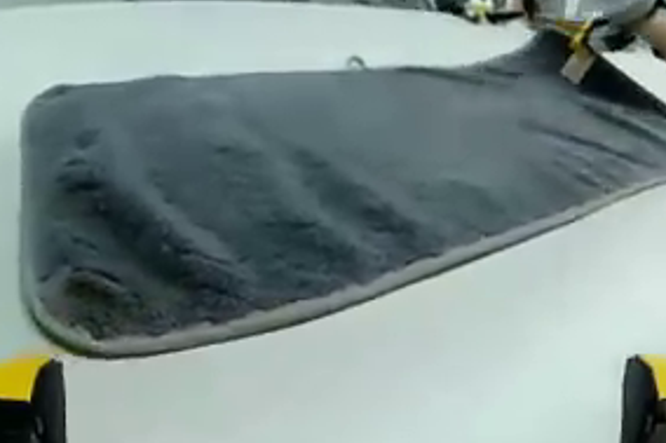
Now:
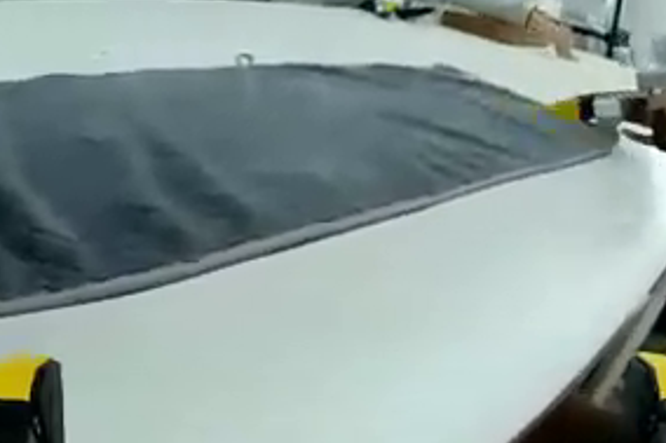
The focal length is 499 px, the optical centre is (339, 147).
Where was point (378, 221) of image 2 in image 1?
[539, 234]
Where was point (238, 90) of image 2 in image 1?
[362, 93]
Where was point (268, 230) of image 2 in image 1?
[439, 246]
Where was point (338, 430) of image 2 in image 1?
out of view
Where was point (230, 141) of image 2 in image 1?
[372, 149]
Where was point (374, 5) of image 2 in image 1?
[462, 9]
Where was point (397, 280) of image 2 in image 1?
[572, 297]
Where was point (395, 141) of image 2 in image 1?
[532, 150]
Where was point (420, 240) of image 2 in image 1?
[582, 254]
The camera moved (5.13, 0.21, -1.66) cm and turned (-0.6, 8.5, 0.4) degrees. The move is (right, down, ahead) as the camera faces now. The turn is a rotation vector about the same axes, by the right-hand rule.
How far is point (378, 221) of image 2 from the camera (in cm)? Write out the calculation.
Same point in image 1: (539, 234)
Lens distortion: too large to triangulate
Estimated depth ~ 30.2 cm
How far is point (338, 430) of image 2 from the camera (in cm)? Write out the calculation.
Same point in image 1: out of view, so can't triangulate
Estimated depth ~ 15.6 cm
